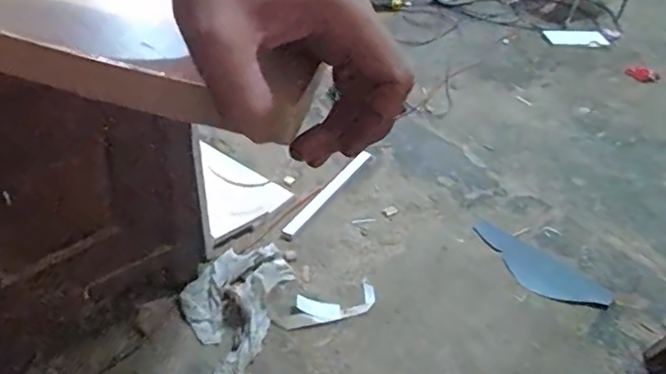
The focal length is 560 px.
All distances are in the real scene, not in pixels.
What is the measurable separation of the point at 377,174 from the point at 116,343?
2.769ft

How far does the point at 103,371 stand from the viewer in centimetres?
101.4

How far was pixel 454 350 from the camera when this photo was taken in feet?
3.777

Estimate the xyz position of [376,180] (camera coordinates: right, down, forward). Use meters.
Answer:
(0.125, -0.018, 1.582)

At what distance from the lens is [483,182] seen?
1631 millimetres

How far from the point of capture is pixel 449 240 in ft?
4.615

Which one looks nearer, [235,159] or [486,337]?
[486,337]

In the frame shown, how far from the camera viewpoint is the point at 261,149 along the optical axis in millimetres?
1573

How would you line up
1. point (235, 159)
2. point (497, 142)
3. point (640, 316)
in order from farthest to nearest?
point (497, 142)
point (235, 159)
point (640, 316)

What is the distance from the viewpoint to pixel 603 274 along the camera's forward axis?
1375mm

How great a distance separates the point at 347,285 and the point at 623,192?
97.0cm

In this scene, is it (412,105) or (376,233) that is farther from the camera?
(412,105)

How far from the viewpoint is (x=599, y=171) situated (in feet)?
5.761

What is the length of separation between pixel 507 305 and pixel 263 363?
563mm

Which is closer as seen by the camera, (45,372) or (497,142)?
(45,372)

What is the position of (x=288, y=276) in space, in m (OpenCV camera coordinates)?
(-0.100, 0.201, 1.244)

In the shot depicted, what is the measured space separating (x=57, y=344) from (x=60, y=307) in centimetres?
7.1

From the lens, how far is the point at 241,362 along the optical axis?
42.84 inches

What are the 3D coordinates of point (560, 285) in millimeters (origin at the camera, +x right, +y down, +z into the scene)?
(544, 234, 1328)

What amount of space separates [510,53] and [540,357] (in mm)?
1637

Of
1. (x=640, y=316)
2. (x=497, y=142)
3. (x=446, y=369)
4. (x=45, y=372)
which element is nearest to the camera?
(x=45, y=372)

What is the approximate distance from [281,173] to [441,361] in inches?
26.97

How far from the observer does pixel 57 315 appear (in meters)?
1.043
